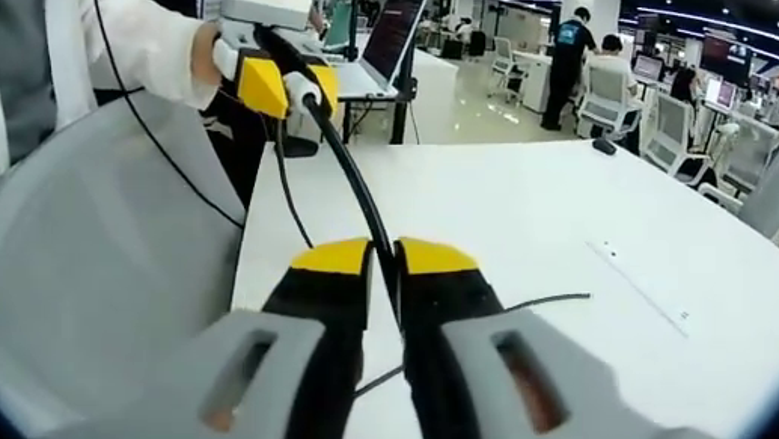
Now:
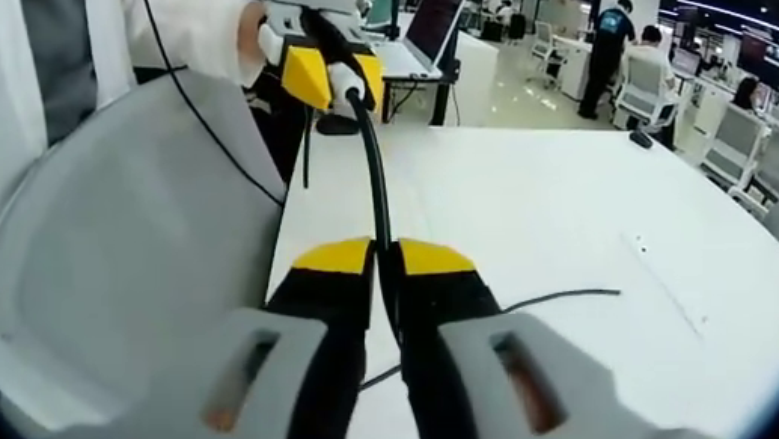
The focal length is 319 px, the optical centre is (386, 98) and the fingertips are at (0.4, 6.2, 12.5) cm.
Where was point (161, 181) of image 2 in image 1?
[120, 204]
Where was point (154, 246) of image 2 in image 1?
[115, 268]
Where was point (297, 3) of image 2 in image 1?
[251, 21]
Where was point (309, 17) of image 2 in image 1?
[263, 33]
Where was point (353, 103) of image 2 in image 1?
[311, 108]
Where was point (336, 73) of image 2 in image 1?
[292, 81]
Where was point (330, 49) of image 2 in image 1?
[285, 61]
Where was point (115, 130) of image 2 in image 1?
[75, 150]
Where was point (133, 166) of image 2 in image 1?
[93, 187]
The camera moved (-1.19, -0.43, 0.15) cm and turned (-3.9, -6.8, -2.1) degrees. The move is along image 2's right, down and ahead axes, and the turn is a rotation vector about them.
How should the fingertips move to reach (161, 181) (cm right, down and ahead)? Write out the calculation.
Match in image 1: (120, 204)
Lens distortion: too large to triangulate
Estimated depth ~ 25.7 cm
Right of the camera ~ -22.9 cm
Down from the camera ~ 8.4 cm
From the fingertips = (right, down, depth) - fingertips = (-22.9, 8.4, 25.7) - (0.4, 6.2, 12.5) = (-23.3, 2.2, 13.2) cm
Would closing now pinch that exact spot? no
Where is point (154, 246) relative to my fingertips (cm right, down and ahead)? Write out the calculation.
Match in image 1: (115, 268)
Lens distortion: too large to triangulate
Estimated depth ~ 21.9 cm
Right of the camera ~ -22.2 cm
Down from the camera ~ 14.1 cm
From the fingertips = (right, down, depth) - fingertips = (-22.2, 14.1, 21.9) - (0.4, 6.2, 12.5) = (-22.6, 7.9, 9.4) cm
Would closing now pinch that exact spot? no
